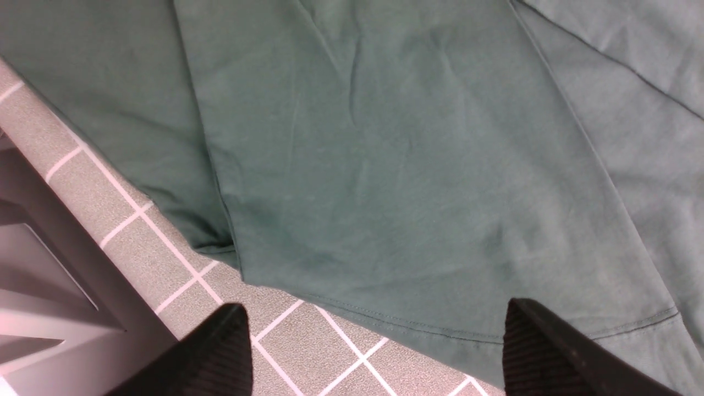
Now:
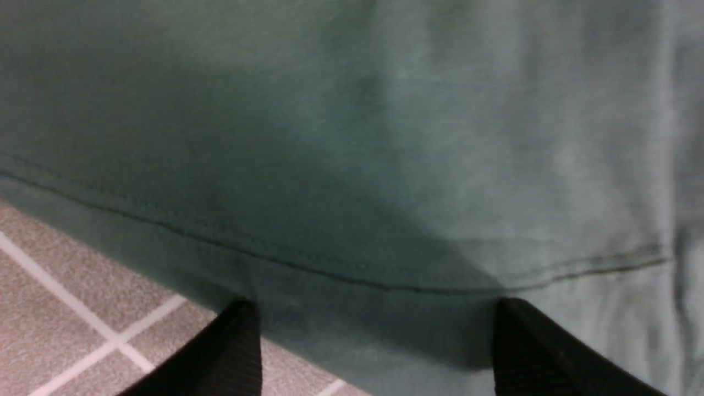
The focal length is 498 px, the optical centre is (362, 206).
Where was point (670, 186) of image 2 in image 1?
[665, 275]
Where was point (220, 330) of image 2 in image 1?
on the gripper
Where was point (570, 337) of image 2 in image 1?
on the gripper
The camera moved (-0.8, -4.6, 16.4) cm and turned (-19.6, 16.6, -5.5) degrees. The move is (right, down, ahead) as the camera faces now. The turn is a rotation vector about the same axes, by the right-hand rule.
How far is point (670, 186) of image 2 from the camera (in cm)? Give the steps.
Same point in image 1: (665, 275)
Lens distortion: small
Without the rotation = (665, 275) rotated by (19.6, -16.6, 5.5) degrees = (494, 123)
Parallax in x = 494 - 670 = -176 px
Pixels from centre = 494 - 362 = 132 px
Depth = (focal length * move right - pixels from centre * move ahead) / parallax = (498 * (-0.8) - 132 * 16.4) / (-176) = (-398.4 - 2164.8) / (-176) = -2563.2 / (-176) = 14.6 cm
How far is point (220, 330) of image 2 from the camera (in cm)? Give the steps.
Same point in image 1: it moves with the camera, so can't triangulate
Estimated depth ≈ 9.8 cm
